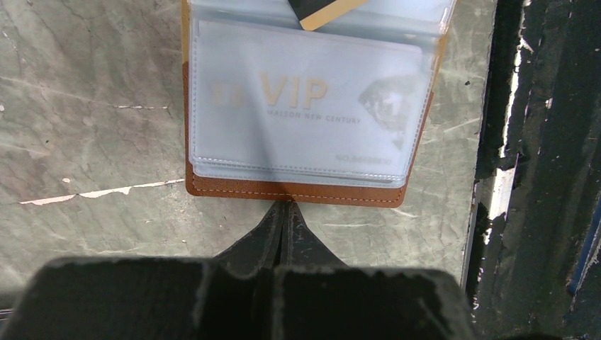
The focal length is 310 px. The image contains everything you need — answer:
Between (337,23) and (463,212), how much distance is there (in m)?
0.12

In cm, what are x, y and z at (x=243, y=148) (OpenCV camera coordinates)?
(-2.3, -1.0, 12.6)

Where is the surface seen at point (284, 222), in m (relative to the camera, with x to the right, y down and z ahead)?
(-0.005, 0.018, 0.111)

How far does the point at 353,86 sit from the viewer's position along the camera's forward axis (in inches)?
4.70

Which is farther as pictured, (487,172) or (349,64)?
(487,172)

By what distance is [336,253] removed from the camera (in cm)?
16.7

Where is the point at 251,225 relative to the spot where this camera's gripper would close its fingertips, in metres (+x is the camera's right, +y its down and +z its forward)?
(-0.018, 0.010, 0.006)

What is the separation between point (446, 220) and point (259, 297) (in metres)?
0.15

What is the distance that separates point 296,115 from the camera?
0.12 m

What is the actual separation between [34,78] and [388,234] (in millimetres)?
174

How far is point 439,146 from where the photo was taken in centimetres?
14.6

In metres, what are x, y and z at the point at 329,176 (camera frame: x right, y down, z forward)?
(0.013, 0.002, 0.134)

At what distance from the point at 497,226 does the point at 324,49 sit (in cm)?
13.7

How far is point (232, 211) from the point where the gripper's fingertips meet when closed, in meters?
0.03

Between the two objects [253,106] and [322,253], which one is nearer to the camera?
[322,253]

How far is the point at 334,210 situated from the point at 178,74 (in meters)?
0.10

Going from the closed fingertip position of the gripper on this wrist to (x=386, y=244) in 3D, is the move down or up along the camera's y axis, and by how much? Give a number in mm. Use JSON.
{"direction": "down", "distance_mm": 22}

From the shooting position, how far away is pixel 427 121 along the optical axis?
140 millimetres

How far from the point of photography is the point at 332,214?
6.16 inches

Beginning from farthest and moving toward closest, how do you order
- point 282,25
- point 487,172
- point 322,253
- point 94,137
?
point 487,172 → point 94,137 → point 282,25 → point 322,253

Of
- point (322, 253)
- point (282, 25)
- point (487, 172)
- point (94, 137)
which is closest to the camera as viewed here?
point (322, 253)

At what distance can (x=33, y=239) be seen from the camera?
148 mm

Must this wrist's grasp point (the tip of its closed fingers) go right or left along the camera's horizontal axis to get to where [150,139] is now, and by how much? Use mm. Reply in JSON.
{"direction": "left", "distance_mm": 59}

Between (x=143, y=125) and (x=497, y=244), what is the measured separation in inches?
7.68

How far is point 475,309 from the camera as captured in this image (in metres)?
0.19

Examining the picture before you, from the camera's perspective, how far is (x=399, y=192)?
0.14 meters

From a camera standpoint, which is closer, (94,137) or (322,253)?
(322,253)
